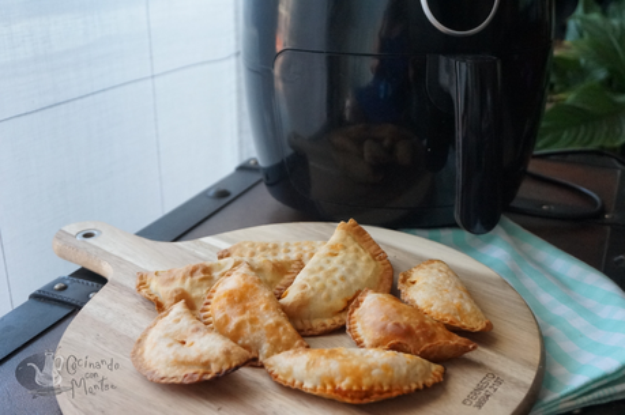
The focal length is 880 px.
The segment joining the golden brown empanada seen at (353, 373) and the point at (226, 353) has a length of 8.5 cm.
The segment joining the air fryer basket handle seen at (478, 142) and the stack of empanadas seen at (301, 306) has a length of 18.9 cm.
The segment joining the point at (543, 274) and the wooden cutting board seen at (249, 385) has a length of 30.6 cm.
